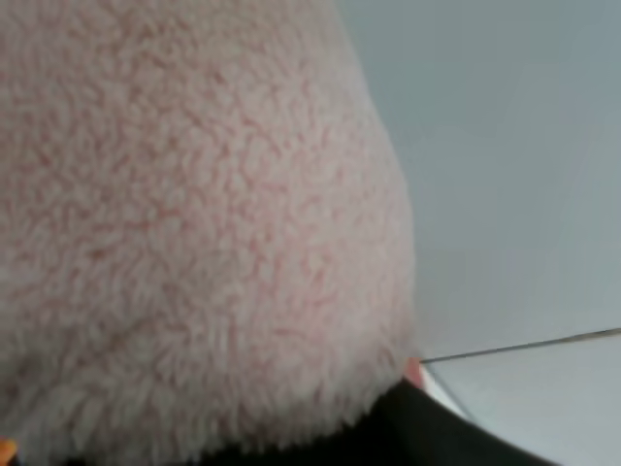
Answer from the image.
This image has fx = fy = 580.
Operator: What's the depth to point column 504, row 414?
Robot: ~45.7 cm.
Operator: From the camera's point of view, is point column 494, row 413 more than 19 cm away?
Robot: Yes.
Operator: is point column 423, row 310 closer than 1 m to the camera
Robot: Yes.
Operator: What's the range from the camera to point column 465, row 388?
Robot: ~46.0 cm.
